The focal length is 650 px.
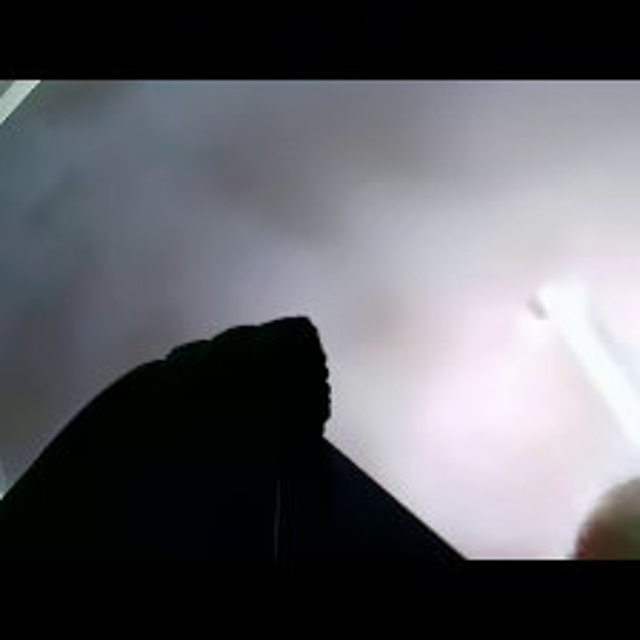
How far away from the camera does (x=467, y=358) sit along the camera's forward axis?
0.288m

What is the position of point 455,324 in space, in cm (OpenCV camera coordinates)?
(7.9, -1.3, 29.3)

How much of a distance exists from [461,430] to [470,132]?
0.466ft

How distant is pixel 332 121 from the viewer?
0.356 m

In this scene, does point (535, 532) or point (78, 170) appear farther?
point (78, 170)

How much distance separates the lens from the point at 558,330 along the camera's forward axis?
272 mm

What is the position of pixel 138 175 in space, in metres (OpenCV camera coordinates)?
(-0.091, -0.116, 0.427)

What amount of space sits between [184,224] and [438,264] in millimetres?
164

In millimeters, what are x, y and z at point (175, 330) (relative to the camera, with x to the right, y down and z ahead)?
(-60, -14, 381)

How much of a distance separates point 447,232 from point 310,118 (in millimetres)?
112

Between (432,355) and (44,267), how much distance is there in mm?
289

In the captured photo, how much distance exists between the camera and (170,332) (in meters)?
0.383

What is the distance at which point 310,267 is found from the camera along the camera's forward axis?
341 millimetres

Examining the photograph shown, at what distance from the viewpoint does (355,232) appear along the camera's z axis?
0.332 metres

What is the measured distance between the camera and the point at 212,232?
0.382 meters

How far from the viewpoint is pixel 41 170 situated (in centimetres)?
48.2

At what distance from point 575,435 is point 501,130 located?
0.475 ft

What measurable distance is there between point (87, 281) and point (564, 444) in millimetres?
305

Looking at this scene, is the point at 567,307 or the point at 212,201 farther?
the point at 212,201

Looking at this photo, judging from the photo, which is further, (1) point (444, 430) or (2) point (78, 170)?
(2) point (78, 170)

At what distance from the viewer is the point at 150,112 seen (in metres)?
0.436
